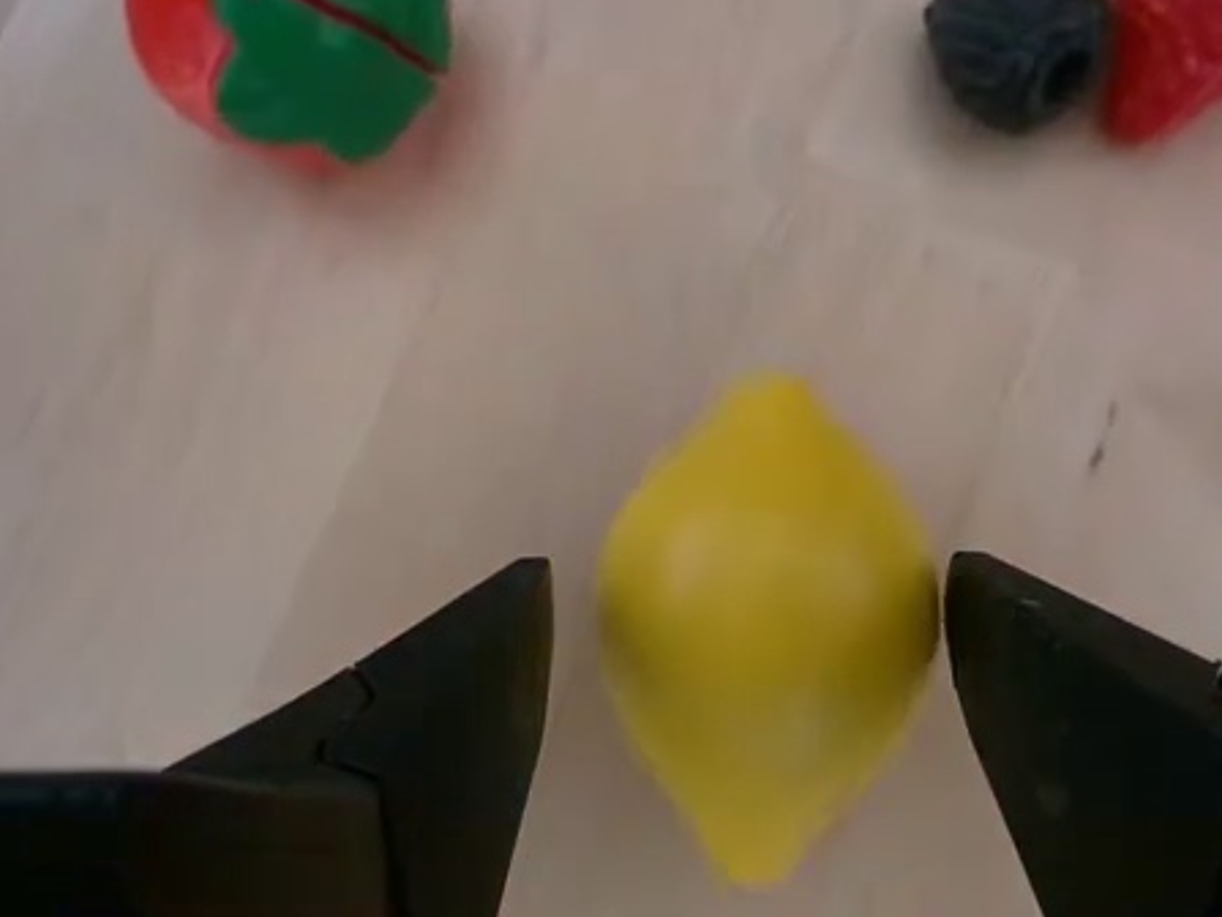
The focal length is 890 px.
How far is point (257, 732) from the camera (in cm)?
6.4
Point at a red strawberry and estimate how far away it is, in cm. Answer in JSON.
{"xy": [1220, 28], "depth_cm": 12.1}
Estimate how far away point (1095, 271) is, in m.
0.142
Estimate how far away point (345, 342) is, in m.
0.147
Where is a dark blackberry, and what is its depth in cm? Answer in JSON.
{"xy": [1021, 45], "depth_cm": 12.8}
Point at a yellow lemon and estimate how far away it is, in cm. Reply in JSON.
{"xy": [770, 615], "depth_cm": 10.0}
